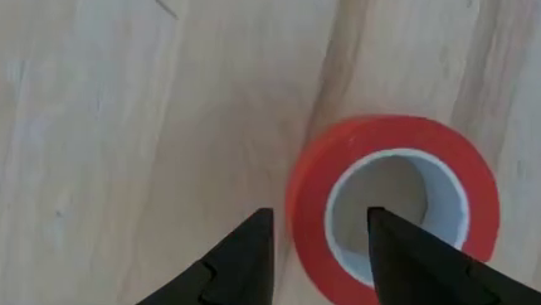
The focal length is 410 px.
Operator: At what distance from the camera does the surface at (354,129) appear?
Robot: 11.3 cm.
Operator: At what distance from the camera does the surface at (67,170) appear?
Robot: 13.3 cm.
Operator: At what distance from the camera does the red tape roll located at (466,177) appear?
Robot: 11.3 cm.
